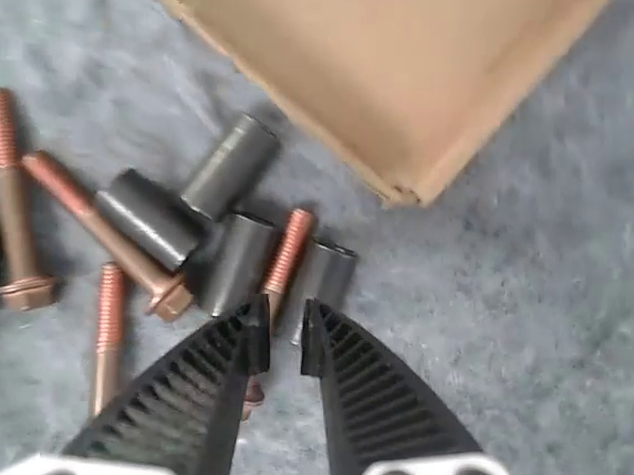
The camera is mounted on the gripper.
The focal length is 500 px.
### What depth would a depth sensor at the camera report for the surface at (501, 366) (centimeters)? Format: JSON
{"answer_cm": 18.0}

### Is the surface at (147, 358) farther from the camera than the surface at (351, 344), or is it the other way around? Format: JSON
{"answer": "surface at (147, 358)"}

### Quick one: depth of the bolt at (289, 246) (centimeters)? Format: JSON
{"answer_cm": 16.8}

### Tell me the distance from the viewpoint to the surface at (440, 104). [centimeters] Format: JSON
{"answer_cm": 17.3}

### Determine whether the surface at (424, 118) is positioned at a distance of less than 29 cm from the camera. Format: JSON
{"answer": true}

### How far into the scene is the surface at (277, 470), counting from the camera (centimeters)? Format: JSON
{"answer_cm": 18.2}

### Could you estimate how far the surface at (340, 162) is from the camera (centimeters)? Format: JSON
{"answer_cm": 17.5}

